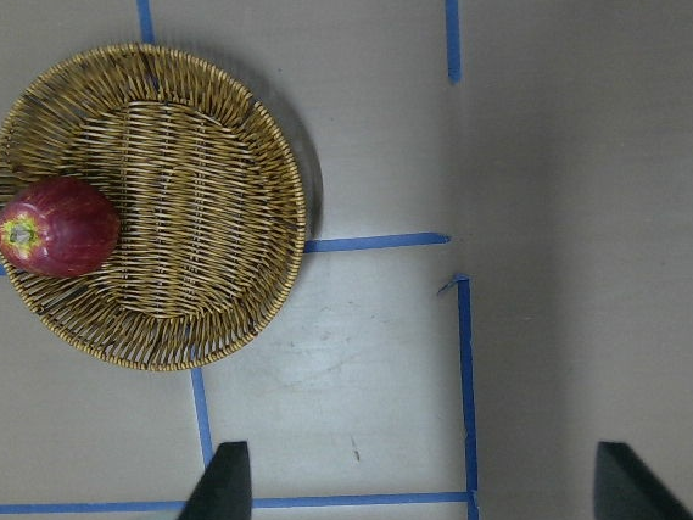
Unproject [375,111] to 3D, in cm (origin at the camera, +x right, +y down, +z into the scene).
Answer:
(2.3, -11.7, 45.2)

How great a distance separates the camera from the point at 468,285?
0.47 meters

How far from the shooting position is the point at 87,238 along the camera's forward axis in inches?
16.79

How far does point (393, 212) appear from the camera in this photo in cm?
46.5

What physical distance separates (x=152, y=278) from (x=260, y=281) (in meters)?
0.09

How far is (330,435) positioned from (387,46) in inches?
13.08

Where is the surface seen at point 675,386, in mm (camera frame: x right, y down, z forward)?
(278, 107, 467)

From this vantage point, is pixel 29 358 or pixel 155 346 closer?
pixel 155 346

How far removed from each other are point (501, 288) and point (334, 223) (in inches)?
5.84

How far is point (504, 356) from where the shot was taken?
478mm

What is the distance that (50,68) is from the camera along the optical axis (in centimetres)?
47.2

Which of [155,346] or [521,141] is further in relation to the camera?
[155,346]

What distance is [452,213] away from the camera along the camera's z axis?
46.1 centimetres

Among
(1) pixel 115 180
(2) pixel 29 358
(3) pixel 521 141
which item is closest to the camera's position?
(3) pixel 521 141

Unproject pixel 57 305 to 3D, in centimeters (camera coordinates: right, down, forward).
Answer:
(-23.8, 3.7, 47.8)

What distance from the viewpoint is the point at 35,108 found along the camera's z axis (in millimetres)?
449

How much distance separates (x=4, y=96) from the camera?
1.576 ft

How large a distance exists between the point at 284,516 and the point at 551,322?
0.992 ft

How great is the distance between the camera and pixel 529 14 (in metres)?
0.43

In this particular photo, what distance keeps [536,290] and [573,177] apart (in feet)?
0.31

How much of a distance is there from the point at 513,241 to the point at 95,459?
430mm

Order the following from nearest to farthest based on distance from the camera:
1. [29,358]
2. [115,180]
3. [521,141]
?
[521,141], [115,180], [29,358]
